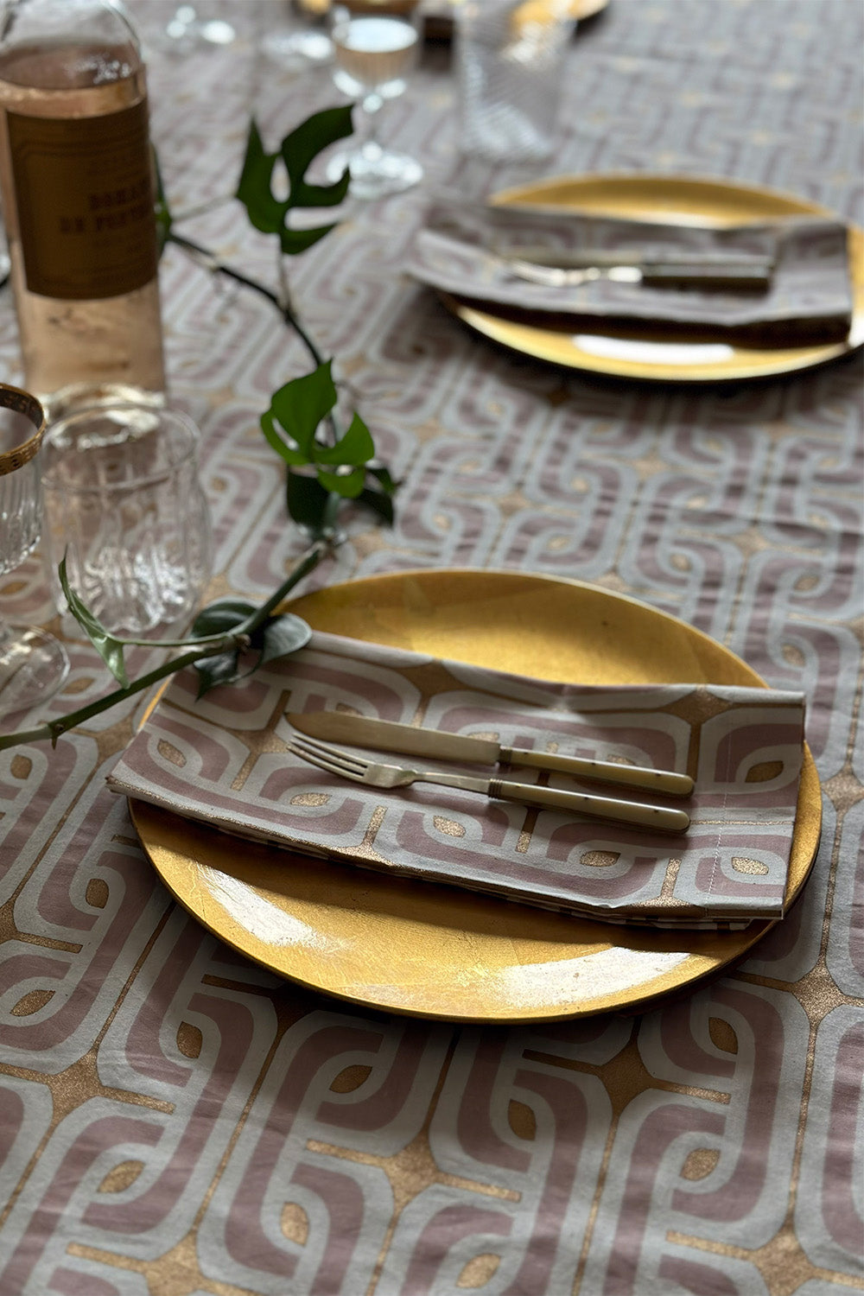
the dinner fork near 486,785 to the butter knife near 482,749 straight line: 2 cm
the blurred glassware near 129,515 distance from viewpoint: 103 cm
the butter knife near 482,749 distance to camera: 94 cm
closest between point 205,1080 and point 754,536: Point 205,1080
